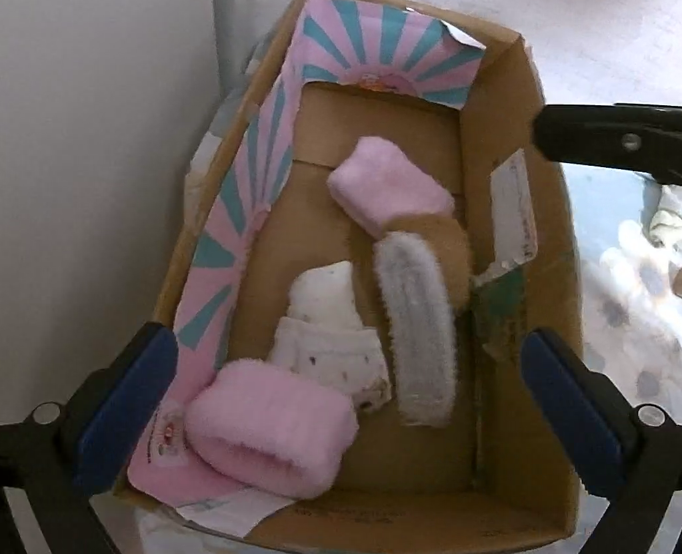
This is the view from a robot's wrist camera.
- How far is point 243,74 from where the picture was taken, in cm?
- 29.5 cm
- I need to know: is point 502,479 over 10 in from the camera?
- nope
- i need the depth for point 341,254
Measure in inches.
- 10.7 in
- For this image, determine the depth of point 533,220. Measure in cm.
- 20.9 cm
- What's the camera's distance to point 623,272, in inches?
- 11.6 in
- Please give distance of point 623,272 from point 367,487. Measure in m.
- 0.271 m
